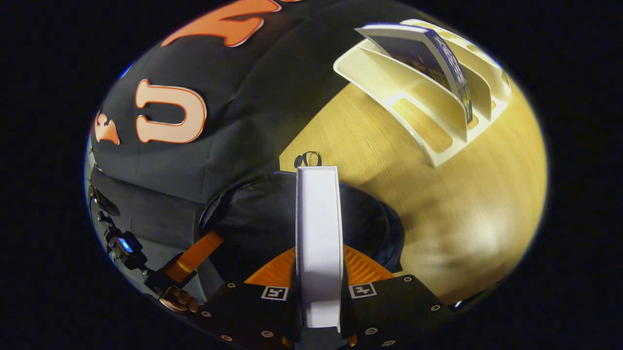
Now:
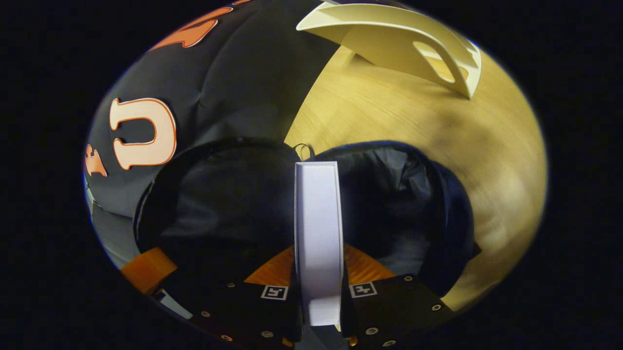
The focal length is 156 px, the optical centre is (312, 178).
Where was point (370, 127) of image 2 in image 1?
[362, 160]
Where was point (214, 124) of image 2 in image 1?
[239, 120]
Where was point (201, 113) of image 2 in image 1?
[231, 110]
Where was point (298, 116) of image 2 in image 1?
[310, 126]
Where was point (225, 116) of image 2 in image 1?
[250, 116]
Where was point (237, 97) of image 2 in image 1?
[266, 103]
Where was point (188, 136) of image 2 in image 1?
[213, 125]
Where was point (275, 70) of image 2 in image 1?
[303, 86]
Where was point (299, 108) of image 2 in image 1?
[312, 119]
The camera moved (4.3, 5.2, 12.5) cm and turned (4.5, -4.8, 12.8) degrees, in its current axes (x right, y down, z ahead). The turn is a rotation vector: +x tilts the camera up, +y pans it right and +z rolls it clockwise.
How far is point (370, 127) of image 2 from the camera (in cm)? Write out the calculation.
Same point in image 1: (362, 160)
Lens distortion: too large to triangulate
Depth by eye ≈ 25.6 cm
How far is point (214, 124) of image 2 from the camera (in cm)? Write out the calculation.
Same point in image 1: (239, 120)
Lens distortion: too large to triangulate
Depth by eye ≈ 37.5 cm
